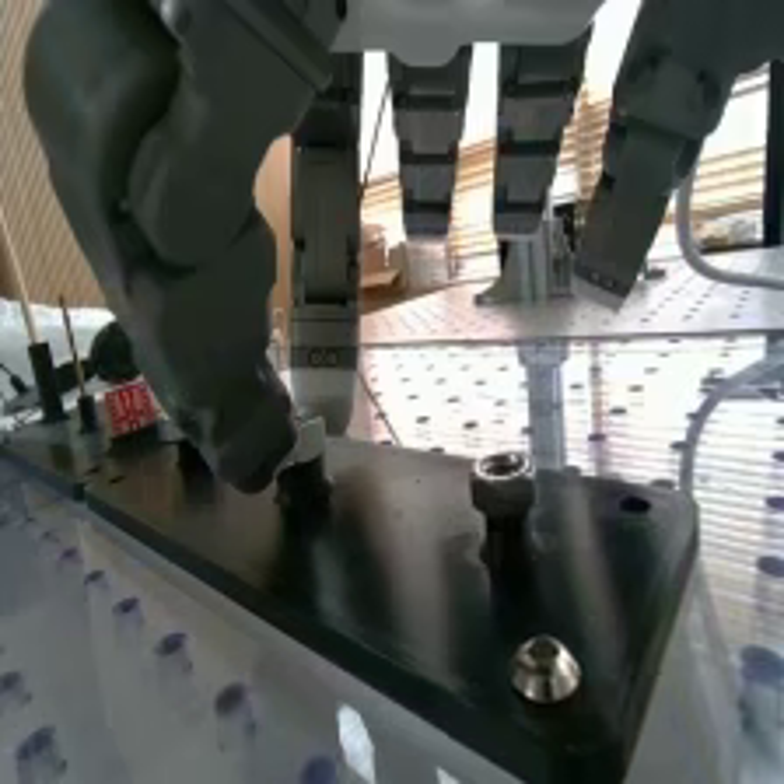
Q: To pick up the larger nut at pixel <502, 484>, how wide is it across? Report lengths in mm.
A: 11 millimetres
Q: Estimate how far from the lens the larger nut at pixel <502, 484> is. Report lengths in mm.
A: 92 millimetres
